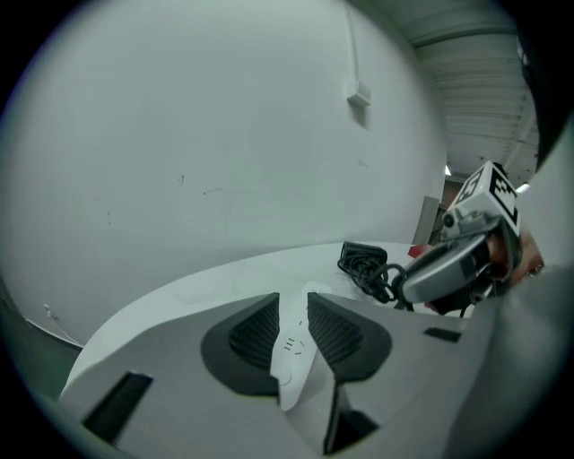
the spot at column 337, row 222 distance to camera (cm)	50
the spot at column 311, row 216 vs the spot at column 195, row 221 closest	spot at column 195, row 221
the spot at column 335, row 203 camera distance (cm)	47
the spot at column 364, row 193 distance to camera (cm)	52
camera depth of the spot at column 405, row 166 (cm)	61
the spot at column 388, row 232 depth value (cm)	72
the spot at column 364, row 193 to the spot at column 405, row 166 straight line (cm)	44
